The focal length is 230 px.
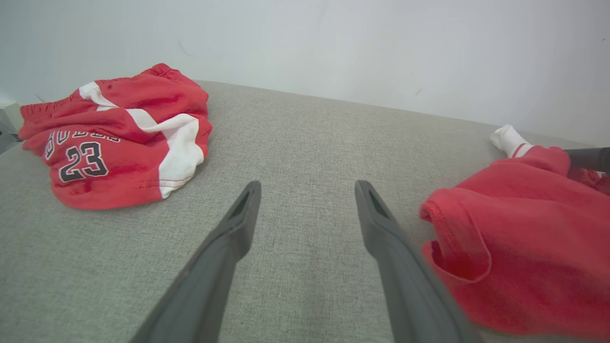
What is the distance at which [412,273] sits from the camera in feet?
0.206

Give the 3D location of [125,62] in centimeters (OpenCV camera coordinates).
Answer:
(-45.5, -30.4, 55.5)

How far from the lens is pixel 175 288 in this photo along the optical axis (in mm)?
60

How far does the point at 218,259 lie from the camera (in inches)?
2.74

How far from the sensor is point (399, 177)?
24.5cm

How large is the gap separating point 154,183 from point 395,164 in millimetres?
240

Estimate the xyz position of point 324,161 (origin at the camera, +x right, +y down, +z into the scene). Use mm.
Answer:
(22, -23, 251)

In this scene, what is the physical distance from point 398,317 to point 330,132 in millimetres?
261

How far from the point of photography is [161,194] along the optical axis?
0.606 ft

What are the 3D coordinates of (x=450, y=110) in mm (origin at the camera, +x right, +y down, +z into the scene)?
(389, -193, 598)

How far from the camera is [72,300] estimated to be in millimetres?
132

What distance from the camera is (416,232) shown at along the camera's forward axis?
194 millimetres

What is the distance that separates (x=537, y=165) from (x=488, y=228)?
162 mm

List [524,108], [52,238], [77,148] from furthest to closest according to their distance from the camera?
[524,108] > [77,148] > [52,238]

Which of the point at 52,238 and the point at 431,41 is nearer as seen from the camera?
the point at 52,238

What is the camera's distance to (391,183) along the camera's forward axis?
236mm

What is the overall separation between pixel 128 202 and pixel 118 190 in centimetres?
1.4

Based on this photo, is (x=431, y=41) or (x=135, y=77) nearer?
(x=135, y=77)

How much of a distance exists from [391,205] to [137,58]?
2.250 ft

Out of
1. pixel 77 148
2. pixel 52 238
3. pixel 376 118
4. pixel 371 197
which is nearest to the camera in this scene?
pixel 371 197

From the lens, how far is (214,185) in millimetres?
207

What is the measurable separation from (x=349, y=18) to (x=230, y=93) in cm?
33.0
